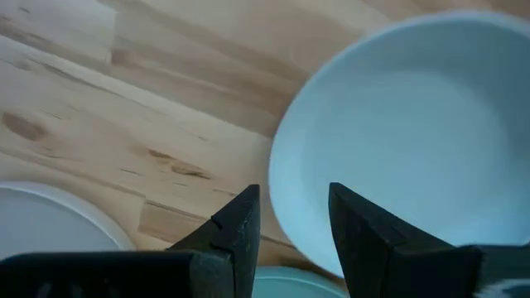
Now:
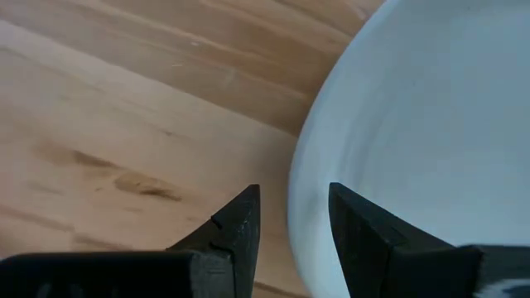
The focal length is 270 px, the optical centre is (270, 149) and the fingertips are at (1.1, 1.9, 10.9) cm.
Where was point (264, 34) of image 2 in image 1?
[254, 84]
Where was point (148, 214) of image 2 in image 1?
[191, 187]
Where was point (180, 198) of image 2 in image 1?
[209, 177]
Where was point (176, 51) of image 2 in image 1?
[207, 94]
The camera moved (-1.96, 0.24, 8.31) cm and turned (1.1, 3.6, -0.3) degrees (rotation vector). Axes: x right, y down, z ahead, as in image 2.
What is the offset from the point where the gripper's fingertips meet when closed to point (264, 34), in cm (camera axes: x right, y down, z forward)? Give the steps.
In image 1: (254, 84)
Lens distortion: small
Without the rotation = (254, 84) rotated by (-1.1, -3.6, 0.3) degrees = (237, 89)
Parallax in y = 89 - 34 = 55 px
Pixels from centre = 89 - 149 = -60 px
Depth = (focal length * move down - pixels from centre * move ahead) / parallax = (270 * 0.24 - (-60) * 8.31) / 55 = (64.8 - (-498.6)) / 55 = 563.4 / 55 = 10.2 cm
Right of the camera = (x - centre x) * depth / focal length = (264 - 270) * 10.2 / 270 = -0.2 cm
Down from the camera = (y - centre y) * depth / focal length = (34 - 149) * 10.2 / 270 = -4.3 cm
From the fingertips = (right, down, depth) - fingertips = (-0.2, -4.3, 10.2) - (1.1, 1.9, 10.9) = (-1.3, -6.2, -0.7) cm
Between the fingers? no
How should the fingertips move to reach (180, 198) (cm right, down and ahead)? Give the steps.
In image 1: (209, 177)
Lens distortion: small
Without the rotation = (209, 177) rotated by (-1.1, -3.6, 0.3) degrees = (191, 182)
Parallax in y = 182 - 198 = -16 px
Pixels from centre = 182 - 149 = 33 px
Depth = (focal length * move down - pixels from centre * move ahead) / parallax = (270 * 0.24 - 33 * 8.31) / (-16) = (64.8 - 274.23) / (-16) = -209.43 / (-16) = 13.1 cm
Right of the camera = (x - centre x) * depth / focal length = (180 - 270) * 13.1 / 270 = -4.4 cm
Down from the camera = (y - centre y) * depth / focal length = (198 - 149) * 13.1 / 270 = 2.4 cm
From the fingertips = (right, down, depth) - fingertips = (-4.4, 2.4, 13.1) - (1.1, 1.9, 10.9) = (-5.5, 0.5, 2.2) cm
Between the fingers? no
